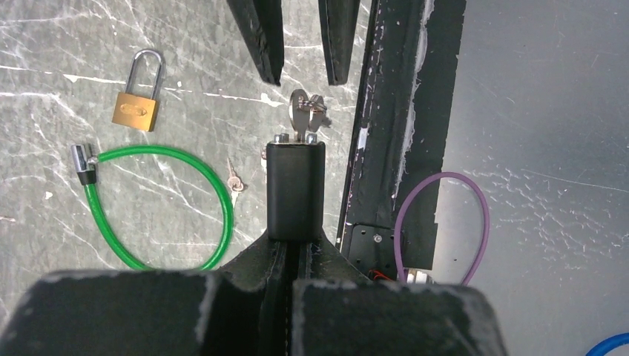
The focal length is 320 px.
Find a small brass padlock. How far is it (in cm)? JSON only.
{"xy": [136, 107], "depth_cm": 44.8}
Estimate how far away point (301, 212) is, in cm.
9.9
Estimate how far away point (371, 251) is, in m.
0.442
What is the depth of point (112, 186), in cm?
46.7
